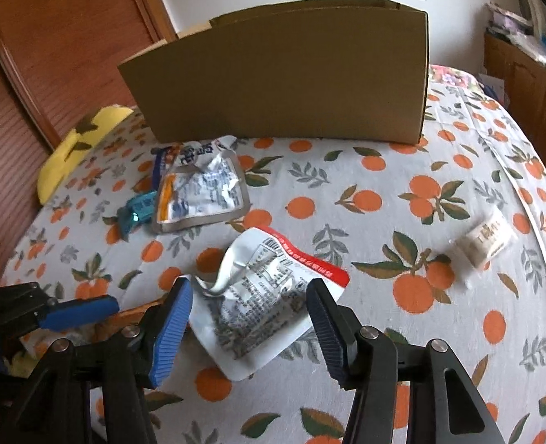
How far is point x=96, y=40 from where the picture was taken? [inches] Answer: Depth: 22.2 in.
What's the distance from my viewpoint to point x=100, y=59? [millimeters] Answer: I'd say 610 mm.
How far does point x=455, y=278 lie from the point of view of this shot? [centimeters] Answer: Maybe 11.9 cm.
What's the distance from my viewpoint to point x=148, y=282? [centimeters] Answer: Point x=148, y=282 sits about 15.9 cm away.
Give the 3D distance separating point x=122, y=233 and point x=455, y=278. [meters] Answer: 0.258 m or so.
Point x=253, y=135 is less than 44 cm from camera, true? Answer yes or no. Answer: Yes
